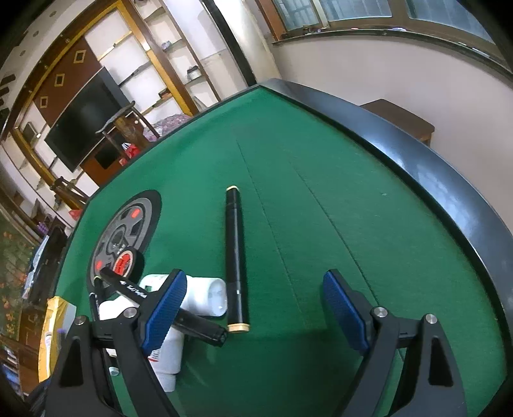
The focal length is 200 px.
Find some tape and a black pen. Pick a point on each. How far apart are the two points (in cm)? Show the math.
Tape: at (128, 261), depth ≈ 20.4 cm
Black pen: at (234, 257), depth ≈ 15.0 cm
Gap across the image ≈ 14.3 cm
Depth gap = 20.4 − 15.0 = 5.4 cm
Distance = √(gap across the image² + depth gap²) = √(14.3² + 5.4²) = 15.3 cm
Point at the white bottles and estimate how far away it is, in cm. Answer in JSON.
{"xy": [205, 295], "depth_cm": 12.0}
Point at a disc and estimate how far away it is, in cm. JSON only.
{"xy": [123, 234], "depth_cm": 28.2}
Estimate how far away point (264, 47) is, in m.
1.27
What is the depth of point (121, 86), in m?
1.40
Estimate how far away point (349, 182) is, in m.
0.17
